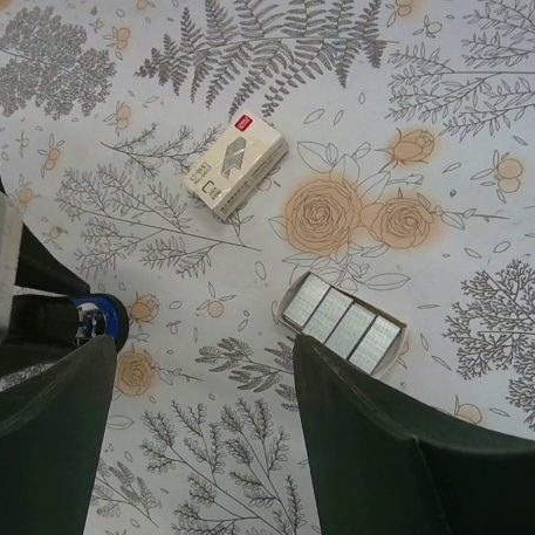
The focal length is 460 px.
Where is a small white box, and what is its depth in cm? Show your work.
Location: (228, 172)
Opposite edges: (203, 200), (269, 126)
Span in the image = √((269 - 203)² + (200 - 126)²) = 99 px
Physical span ≈ 5.2 cm
Distance = focal length × physical span / span in the image = 460 × 5.2 / 99 = 24.2 cm
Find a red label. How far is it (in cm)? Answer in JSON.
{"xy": [245, 122], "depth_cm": 25.0}
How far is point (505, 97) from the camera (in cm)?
21.7
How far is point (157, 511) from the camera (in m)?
0.26
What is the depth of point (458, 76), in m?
0.23
